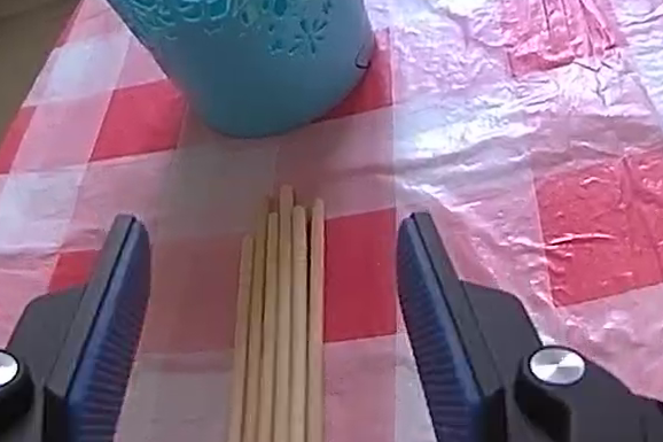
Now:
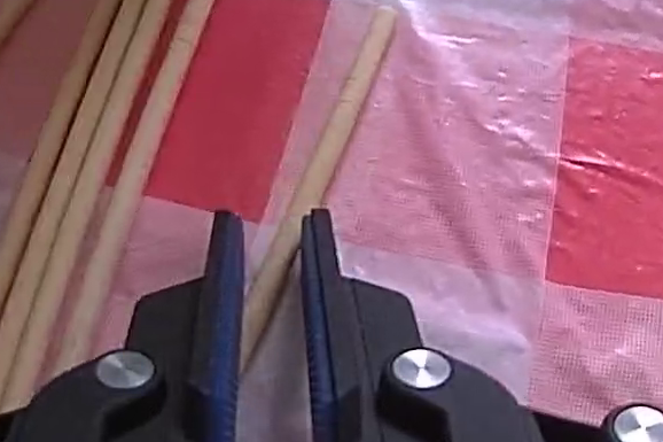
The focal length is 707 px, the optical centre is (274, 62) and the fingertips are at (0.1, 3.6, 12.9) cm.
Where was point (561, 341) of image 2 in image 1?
[572, 332]
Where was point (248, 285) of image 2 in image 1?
[398, 366]
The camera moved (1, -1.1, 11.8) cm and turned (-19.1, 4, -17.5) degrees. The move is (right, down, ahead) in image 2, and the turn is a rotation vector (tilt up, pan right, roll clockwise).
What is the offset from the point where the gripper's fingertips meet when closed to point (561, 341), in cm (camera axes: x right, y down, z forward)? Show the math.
Same point in image 1: (572, 332)
Lens distortion: too large to triangulate
Depth ≈ 11.2 cm
Right of the camera ≈ 5.1 cm
Down from the camera ≈ 5.0 cm
Offset = (right, down, depth) - fingertips = (5.1, 5.0, 11.2) - (0.1, 3.6, 12.9) = (5.0, 1.4, -1.7) cm
Between the fingers? no
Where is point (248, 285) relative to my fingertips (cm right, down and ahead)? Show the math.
Same point in image 1: (398, 366)
Lens distortion: too large to triangulate
Depth ≈ 12.8 cm
Right of the camera ≈ -0.5 cm
Down from the camera ≈ 4.2 cm
Offset = (right, down, depth) - fingertips = (-0.5, 4.2, 12.8) - (0.1, 3.6, 12.9) = (-0.6, 0.6, -0.1) cm
Between the fingers? yes
